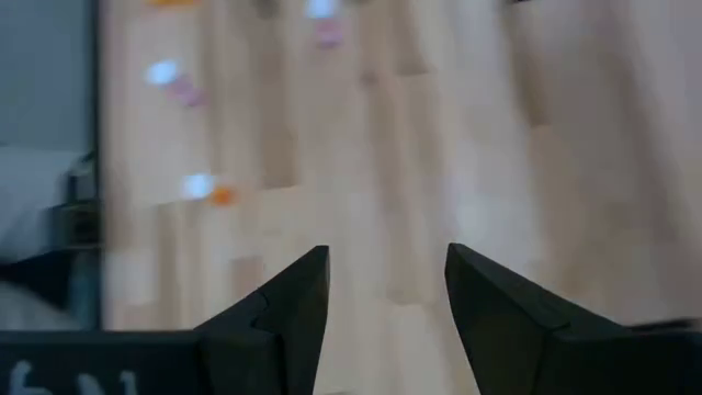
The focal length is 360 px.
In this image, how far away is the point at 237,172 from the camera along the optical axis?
16.37 inches

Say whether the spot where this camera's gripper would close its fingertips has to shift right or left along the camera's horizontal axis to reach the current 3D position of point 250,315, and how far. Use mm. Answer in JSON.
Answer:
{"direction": "left", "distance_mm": 29}

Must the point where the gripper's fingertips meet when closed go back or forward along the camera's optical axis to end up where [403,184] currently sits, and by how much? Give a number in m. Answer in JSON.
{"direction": "forward", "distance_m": 0.295}

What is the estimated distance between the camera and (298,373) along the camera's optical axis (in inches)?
2.82

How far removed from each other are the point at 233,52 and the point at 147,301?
1.023ft

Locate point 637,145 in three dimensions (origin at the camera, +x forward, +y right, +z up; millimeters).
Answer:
(398, 318, 60)

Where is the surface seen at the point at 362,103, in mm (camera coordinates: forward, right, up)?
(423, 7, 112)

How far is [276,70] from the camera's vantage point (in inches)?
17.11

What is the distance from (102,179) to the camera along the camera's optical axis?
0.422 metres

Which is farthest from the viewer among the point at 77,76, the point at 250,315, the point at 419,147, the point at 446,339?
the point at 77,76

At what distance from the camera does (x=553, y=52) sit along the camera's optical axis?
422 millimetres

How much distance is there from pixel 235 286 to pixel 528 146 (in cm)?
36.6

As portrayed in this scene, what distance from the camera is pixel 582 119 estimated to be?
0.407 metres

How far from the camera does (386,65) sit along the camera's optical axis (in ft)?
1.408

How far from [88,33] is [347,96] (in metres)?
0.351

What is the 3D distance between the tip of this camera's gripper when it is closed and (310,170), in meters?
0.313

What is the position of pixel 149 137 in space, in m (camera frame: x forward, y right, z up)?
(0.428, -0.250, 0.073)

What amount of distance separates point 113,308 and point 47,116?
0.269 metres

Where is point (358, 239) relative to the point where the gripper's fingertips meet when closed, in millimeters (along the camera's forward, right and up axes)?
(287, -8, -27)

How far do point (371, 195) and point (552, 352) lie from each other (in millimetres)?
347

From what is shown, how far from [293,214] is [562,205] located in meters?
0.299

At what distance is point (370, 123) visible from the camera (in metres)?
0.418

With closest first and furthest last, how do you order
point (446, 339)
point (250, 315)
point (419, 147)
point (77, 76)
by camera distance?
point (250, 315) → point (446, 339) → point (419, 147) → point (77, 76)

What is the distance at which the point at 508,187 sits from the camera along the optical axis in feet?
1.305

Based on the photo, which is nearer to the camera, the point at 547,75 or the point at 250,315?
the point at 250,315

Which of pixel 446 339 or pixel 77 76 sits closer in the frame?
pixel 446 339

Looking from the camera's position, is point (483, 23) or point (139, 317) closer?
point (139, 317)
